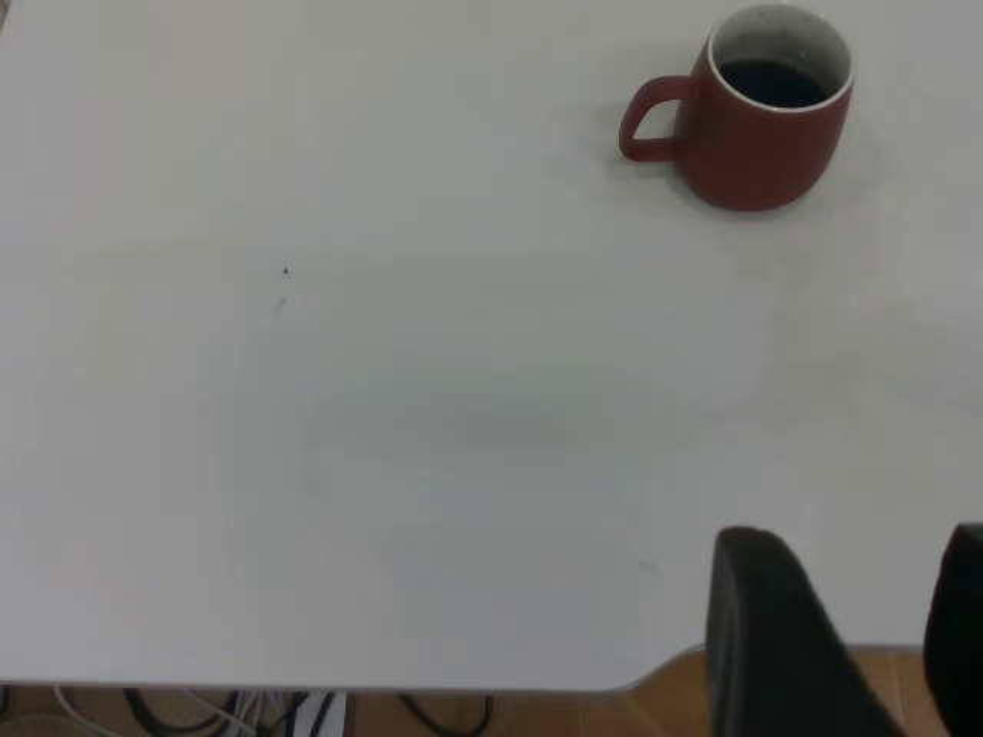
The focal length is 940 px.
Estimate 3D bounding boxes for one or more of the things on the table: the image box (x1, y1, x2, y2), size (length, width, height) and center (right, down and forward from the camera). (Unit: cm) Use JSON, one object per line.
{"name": "red mug", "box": [619, 5, 854, 210], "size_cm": [11.8, 9.0, 8.4], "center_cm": [14.2, -14.3, 54.8]}

